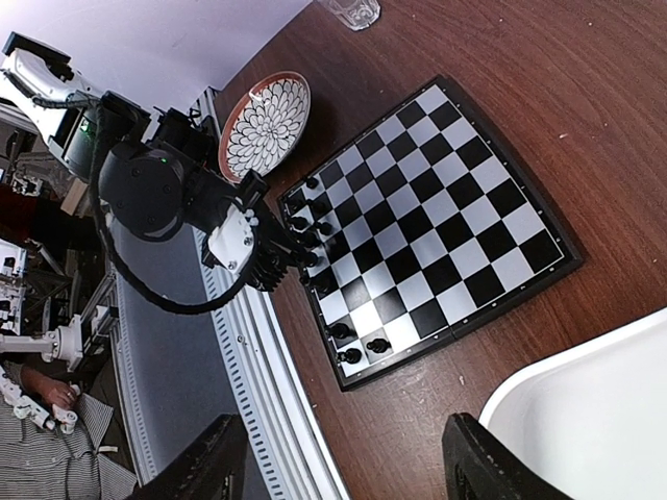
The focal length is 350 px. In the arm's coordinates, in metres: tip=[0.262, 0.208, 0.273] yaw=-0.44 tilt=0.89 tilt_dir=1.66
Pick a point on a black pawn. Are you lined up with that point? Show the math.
Black pawn: pixel (378, 346)
Where the gripper would land, going straight down: (490, 375)
Offset right in the image ≈ -0.108 m
Offset up in the image ≈ 0.037 m
Image right, in the arm's axes = (cos(yaw), sin(yaw)) = (cos(-0.44), sin(-0.44)) = (0.905, -0.426)
Image up, in the arm's axes = (-sin(yaw), cos(yaw)) = (0.426, 0.905)
Move = offset right × image right + offset up × image up = -0.108 × (0.905, -0.426) + 0.037 × (0.426, 0.905) = (-0.082, 0.079) m
Target = tip + move = (0.262, 0.208) + (-0.082, 0.079) = (0.180, 0.287) m
Distance to move = √((-0.082)² + 0.079²) = 0.114 m
Lined up (within 0.02 m)? 0.114 ≥ 0.02, so no
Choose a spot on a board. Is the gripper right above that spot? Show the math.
Board: pixel (443, 239)
Where the gripper would land, going straight down: (490, 375)
Offset right in the image ≈ -0.031 m
Offset up in the image ≈ 0.139 m
Image right, in the arm's axes = (cos(yaw), sin(yaw)) = (cos(-0.44), sin(-0.44)) = (0.905, -0.426)
Image up, in the arm's axes = (-sin(yaw), cos(yaw)) = (0.426, 0.905)
Move = offset right × image right + offset up × image up = -0.031 × (0.905, -0.426) + 0.139 × (0.426, 0.905) = (0.031, 0.139) m
Target = tip + move = (0.262, 0.208) + (0.031, 0.139) = (0.293, 0.347) m
Distance to move = √(0.031² + 0.139²) = 0.142 m
Lined up (within 0.02 m)? 0.142 ≥ 0.02, so no
